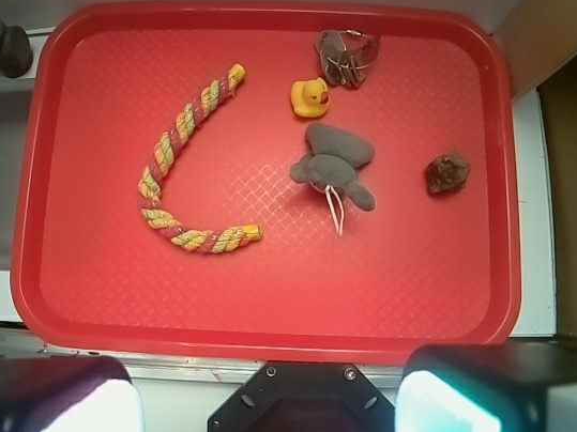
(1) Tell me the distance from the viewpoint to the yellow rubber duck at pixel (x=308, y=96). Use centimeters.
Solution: around 28.3 centimeters
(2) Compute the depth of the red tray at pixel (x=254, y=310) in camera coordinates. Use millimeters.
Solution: around 280 millimeters
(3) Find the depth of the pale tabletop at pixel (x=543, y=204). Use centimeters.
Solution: around 29.1 centimeters
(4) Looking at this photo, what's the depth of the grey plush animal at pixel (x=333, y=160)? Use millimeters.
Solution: around 257 millimeters
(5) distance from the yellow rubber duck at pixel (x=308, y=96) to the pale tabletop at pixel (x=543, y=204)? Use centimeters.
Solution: around 22.5 centimeters
